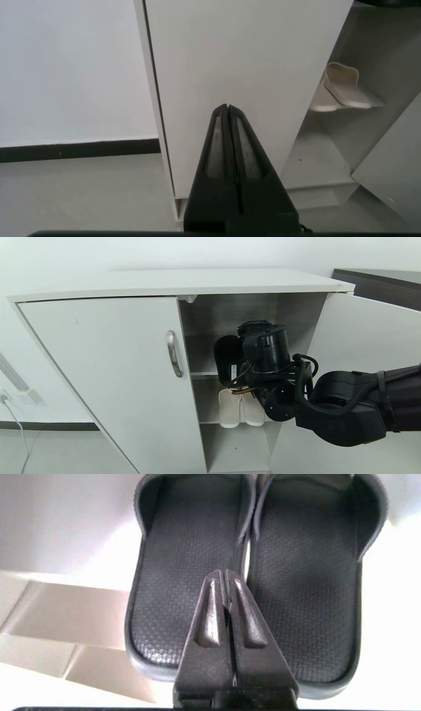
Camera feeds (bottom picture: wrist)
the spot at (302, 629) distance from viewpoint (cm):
16.5
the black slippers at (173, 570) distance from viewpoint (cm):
18.1
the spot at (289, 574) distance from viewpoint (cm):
18.0
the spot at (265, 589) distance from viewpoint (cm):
17.5
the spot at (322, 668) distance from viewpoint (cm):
15.6
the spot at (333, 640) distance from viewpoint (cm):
16.3
